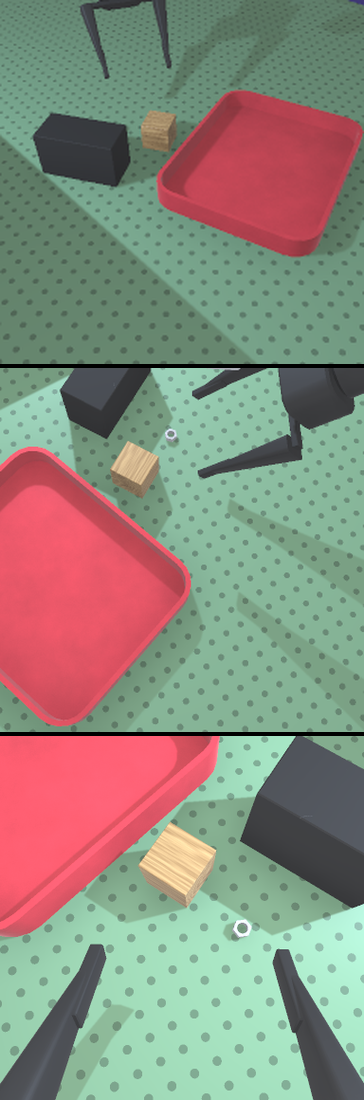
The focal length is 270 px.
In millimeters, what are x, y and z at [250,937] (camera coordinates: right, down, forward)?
(54, 16, 215)

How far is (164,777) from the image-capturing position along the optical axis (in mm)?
241

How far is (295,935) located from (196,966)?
8.3 cm

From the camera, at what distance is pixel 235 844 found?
230mm

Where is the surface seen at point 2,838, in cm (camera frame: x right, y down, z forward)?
(-15.0, -6.7, 23.6)

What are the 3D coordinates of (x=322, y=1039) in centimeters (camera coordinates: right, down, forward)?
(5.0, 4.2, 9.4)

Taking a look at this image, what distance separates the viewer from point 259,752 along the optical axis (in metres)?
0.245

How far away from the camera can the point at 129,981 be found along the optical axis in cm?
21.3

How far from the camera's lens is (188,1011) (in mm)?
207

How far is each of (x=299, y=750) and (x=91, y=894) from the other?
0.182 metres

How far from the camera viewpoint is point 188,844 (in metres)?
0.190

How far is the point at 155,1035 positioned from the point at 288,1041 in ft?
0.326

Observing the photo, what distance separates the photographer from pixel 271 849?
0.692ft

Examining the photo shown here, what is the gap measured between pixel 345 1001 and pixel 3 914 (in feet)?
0.906

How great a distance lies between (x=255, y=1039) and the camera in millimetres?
201

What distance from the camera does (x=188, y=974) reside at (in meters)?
0.212
